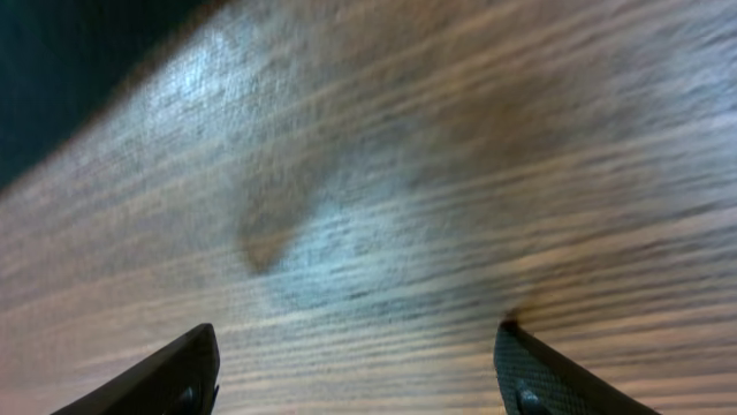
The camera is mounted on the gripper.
I want to know how far point (636, 156) is from the camera. [centimetres] Just the number.
6.3
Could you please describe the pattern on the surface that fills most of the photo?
Streaky wood grain
Which is closer to the camera if you compare point (735, 178) and point (175, 302)?
point (735, 178)
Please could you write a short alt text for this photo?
A blurry close-up of a brown wood-grain surface, with two dark gripper tips at the bottom and a dark area in the upper left corner.
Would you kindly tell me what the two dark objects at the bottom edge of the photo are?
They appear to be the tips of the gripper's own fingers.
Say the depth of the point at pixel (69, 58). [centimetres] Just the number.
7.3
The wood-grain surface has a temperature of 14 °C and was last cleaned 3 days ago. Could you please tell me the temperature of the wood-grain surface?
14 °C
